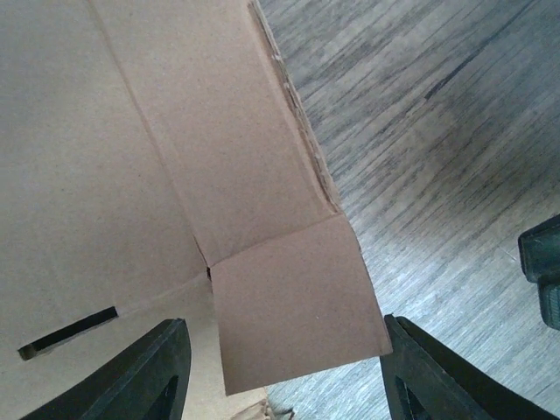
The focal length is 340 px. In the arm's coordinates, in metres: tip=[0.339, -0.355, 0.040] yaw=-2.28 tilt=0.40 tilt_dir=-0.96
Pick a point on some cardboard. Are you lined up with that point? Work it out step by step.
Cardboard: pixel (162, 159)
Spot straight below the gripper: (285, 337)
Error right in the picture ≈ -0.039 m
Error up in the picture ≈ 0.053 m
Picture right, in the arm's axes = (cos(yaw), sin(yaw)) = (cos(-2.28), sin(-2.28)) = (-0.651, -0.759)
Picture up, in the arm's axes = (-sin(yaw), cos(yaw)) = (0.759, -0.651)
Move = error right × picture right + error up × picture up = -0.039 × (-0.651, -0.759) + 0.053 × (0.759, -0.651) = (0.066, -0.005) m
Goal = tip + move = (0.339, -0.355) + (0.066, -0.005) = (0.405, -0.360) m
Length of the move = √(0.066² + (-0.005)²) = 0.066 m
Lined up (within 0.02 m)? 0.066 ≥ 0.02, so no
